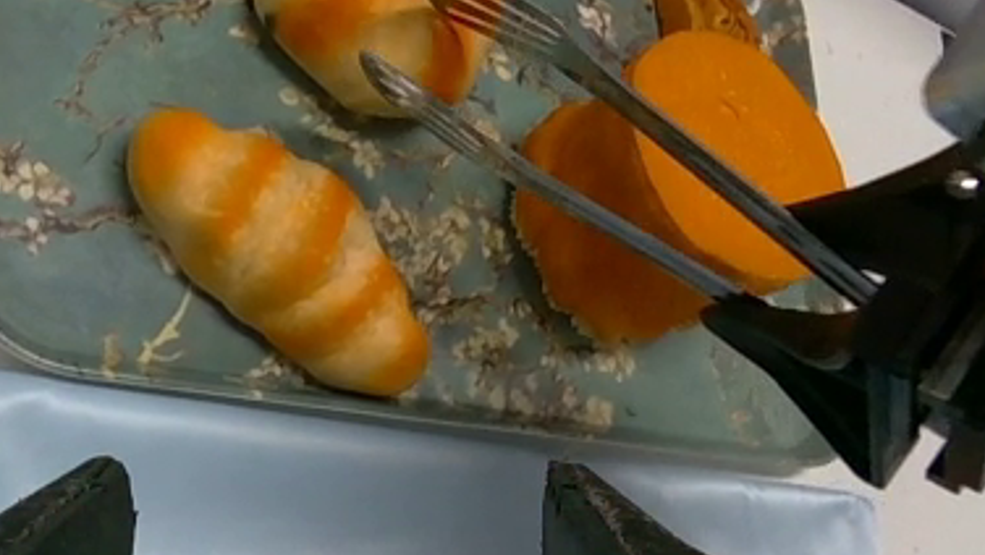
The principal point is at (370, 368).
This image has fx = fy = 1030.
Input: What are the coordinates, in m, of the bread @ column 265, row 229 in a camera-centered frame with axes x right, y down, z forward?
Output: (-0.035, -0.046, 0.341)
